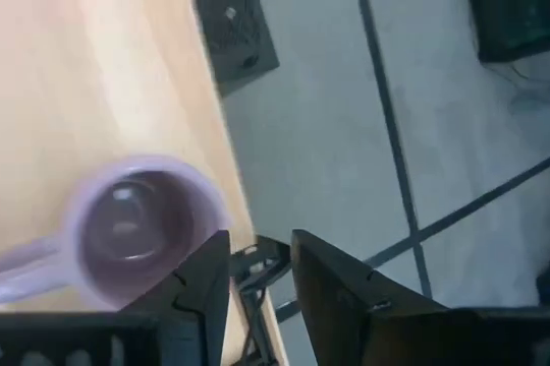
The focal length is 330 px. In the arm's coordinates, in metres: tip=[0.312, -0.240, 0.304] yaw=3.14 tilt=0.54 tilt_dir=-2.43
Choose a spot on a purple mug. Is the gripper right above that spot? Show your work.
Purple mug: pixel (147, 211)
Where the gripper would land: (155, 206)
Error right in the picture: about -0.006 m
Error up in the picture: about -0.004 m
Picture right, in the arm's axes = (cos(yaw), sin(yaw)) = (cos(3.14), sin(3.14)) = (-1.000, 0.002)
Picture up, in the arm's axes = (-sin(yaw), cos(yaw)) = (-0.002, -1.000)
Move = error right * picture right + error up * picture up = -0.006 * (-1.000, 0.002) + (-0.004) * (-0.002, -1.000) = (0.006, 0.004) m
Goal = tip + move = (0.312, -0.240) + (0.006, 0.004) = (0.318, -0.236) m
Length of the move = sqrt(0.006^2 + 0.004^2) = 0.007 m
Lined up (within 0.02 m)? 0.007 < 0.02, so yes
